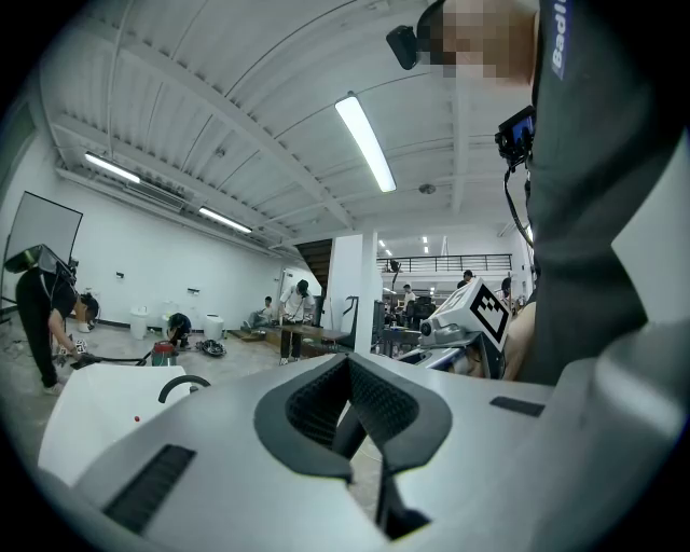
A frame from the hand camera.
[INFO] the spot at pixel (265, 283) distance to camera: 5.01 m
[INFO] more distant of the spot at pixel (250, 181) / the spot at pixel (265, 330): the spot at pixel (265, 330)
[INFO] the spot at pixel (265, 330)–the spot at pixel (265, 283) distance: 1.67 m
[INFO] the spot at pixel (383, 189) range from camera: 1.86 m
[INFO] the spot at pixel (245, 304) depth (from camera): 4.38 m
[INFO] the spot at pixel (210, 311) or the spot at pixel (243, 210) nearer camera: the spot at pixel (243, 210)
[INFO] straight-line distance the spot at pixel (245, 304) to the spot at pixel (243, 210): 2.81 m
